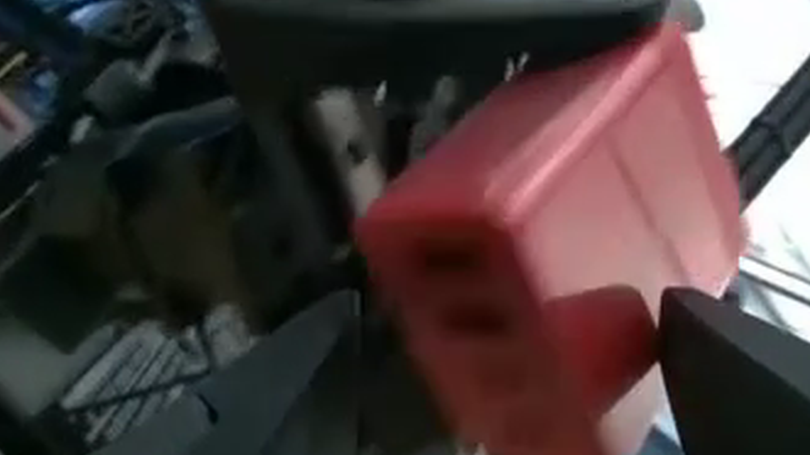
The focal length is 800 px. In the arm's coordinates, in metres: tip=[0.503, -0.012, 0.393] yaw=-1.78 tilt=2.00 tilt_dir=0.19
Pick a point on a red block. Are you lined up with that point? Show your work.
Red block: pixel (564, 214)
Where the gripper would land if it went straight down: (505, 315)
Offset right in the picture: about -0.002 m
Offset up in the picture: about -0.009 m, ignoring height (the point only appears above the landing spot because of the viewpoint)
Picture right, in the arm's axes = (cos(yaw), sin(yaw)) = (cos(-1.78), sin(-1.78)) = (-0.208, -0.978)
Picture up, in the arm's axes = (-sin(yaw), cos(yaw)) = (0.978, -0.208)
Move = offset right * picture right + offset up * picture up = -0.002 * (-0.208, -0.978) + (-0.009) * (0.978, -0.208) = (-0.008, 0.004) m
New position = tip + move = (0.503, -0.012) + (-0.008, 0.004) = (0.495, -0.008) m
Distance to move = sqrt((-0.008)^2 + 0.004^2) = 0.009 m
Lined up (within 0.02 m)? 0.009 < 0.02, so yes
